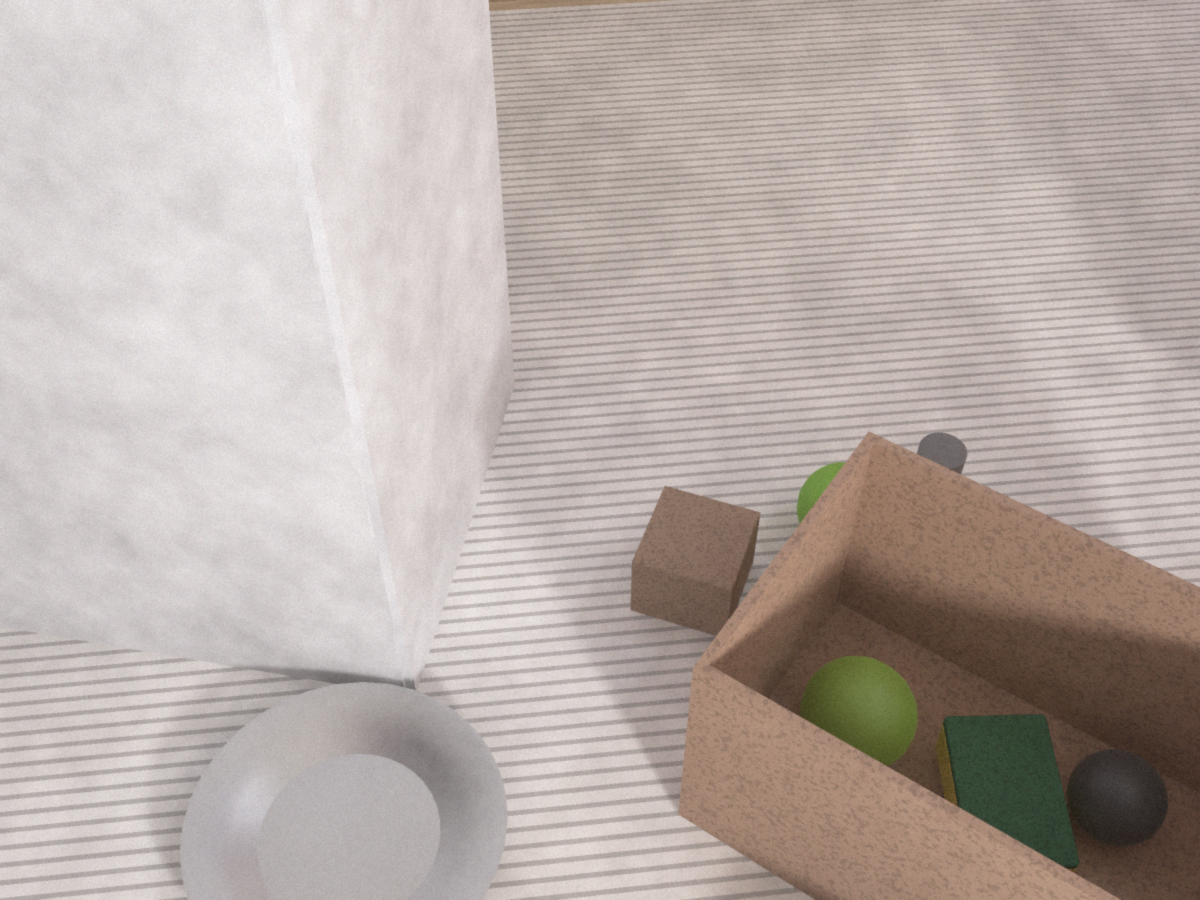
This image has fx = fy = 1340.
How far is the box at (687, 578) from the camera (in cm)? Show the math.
True size ~ 8.7 cm
Opposite edges: (674, 622), (711, 499)
Size in pixels = sqrt((711 - 674)**2 + (622 - 499)**2) = 128 px
Depth = focal length * true size / size in pixels = 1340 * 8.7 / 128 = 91.1 cm
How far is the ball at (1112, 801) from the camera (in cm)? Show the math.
True size ~ 5.5 cm
Opposite edges: (1083, 831), (1150, 764)
Size in pixels = sqrt((1150 - 1083)**2 + (831 - 764)**2) = 95 px
Depth = focal length * true size / size in pixels = 1340 * 5.5 / 95 = 77.6 cm
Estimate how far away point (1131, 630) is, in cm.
77.5
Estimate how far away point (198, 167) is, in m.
0.568
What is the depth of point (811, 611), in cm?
86.8
